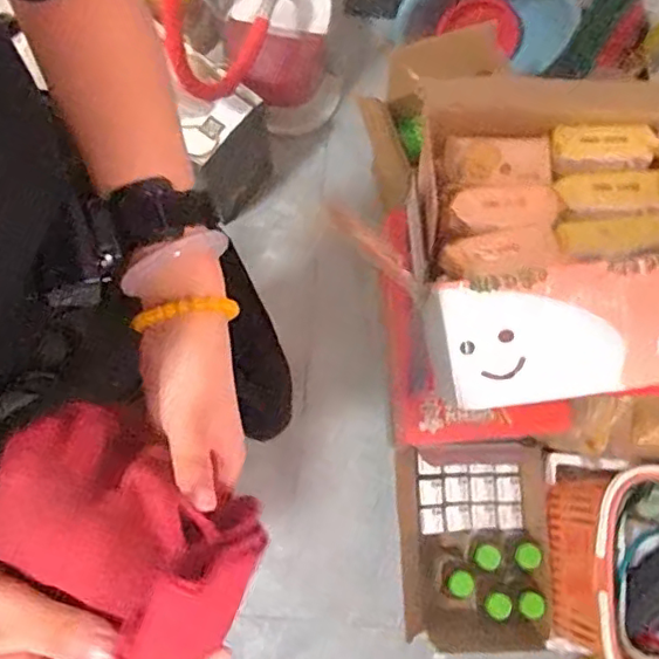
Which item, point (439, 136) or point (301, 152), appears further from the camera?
point (301, 152)

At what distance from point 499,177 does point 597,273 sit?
5.83 inches

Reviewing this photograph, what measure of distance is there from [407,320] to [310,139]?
0.596 meters

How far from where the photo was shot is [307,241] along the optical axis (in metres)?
1.496

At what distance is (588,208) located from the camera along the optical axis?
0.694 metres

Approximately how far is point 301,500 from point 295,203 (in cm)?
65.8

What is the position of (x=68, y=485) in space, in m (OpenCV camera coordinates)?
(-0.121, 0.072, 0.309)

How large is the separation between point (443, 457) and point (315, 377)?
0.364 m

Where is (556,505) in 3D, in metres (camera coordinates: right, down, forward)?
(0.392, 0.301, 1.155)

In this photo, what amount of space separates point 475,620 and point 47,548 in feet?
3.443

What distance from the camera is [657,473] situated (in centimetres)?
109.6

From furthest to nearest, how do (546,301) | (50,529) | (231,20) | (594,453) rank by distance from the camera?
1. (231,20)
2. (594,453)
3. (546,301)
4. (50,529)

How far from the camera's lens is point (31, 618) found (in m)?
0.274

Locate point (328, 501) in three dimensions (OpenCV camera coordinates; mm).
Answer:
(-3, 349, 1366)

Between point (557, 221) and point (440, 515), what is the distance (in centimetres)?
72.9

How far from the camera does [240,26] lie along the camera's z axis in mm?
1331

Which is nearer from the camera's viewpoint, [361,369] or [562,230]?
[562,230]

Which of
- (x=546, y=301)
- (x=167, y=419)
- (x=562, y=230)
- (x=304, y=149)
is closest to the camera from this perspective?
(x=167, y=419)

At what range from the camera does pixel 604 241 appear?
693 mm

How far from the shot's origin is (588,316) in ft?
2.055

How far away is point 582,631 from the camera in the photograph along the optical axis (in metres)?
1.128

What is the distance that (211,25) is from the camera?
4.549 feet

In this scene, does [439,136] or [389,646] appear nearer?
[439,136]
